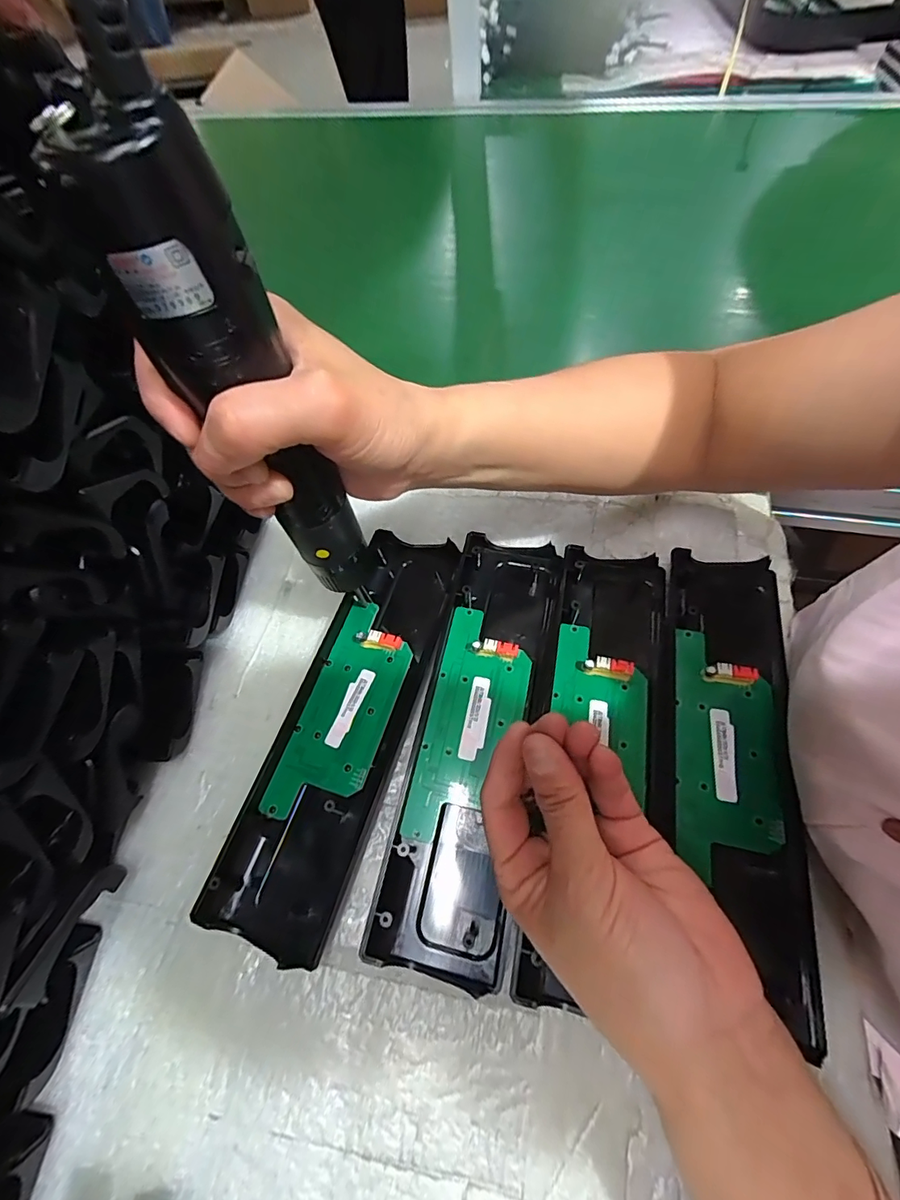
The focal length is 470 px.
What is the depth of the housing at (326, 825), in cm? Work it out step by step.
Endpoints: (450, 542), (254, 947)
Real span ≈ 27.6 cm
Span in the image = sqrt((450 - 254)^2 + (947 - 542)^2) = 450 px
Depth = focal length * real span / span in the image = 470 * 27.6 / 450 = 28.8 cm
